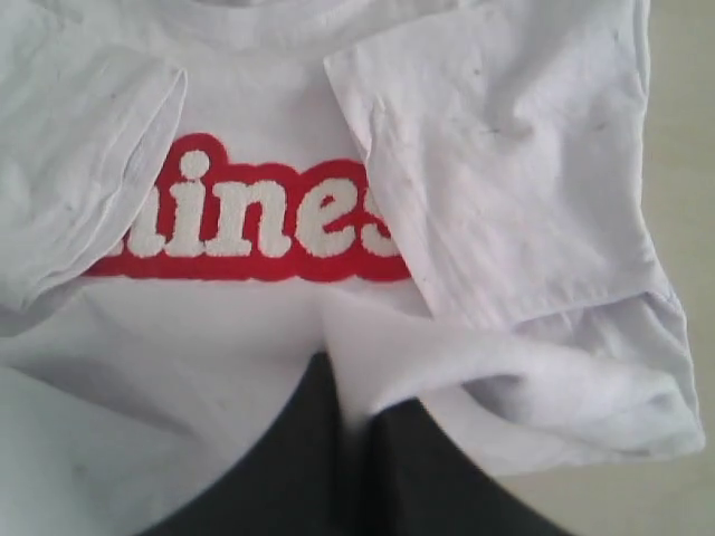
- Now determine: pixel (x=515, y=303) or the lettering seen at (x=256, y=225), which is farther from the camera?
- The lettering seen at (x=256, y=225).
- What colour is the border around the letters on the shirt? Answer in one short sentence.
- The border around the letters is red.
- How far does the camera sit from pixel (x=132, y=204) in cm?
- Roughly 32.1 cm.
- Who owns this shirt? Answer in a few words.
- Can't tell from the photo.
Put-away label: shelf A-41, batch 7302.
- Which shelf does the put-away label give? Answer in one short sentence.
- The label gives shelf A-41.
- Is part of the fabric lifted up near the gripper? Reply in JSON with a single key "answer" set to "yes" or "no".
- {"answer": "yes"}
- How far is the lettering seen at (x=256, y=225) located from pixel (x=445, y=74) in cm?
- Roughly 13.5 cm.
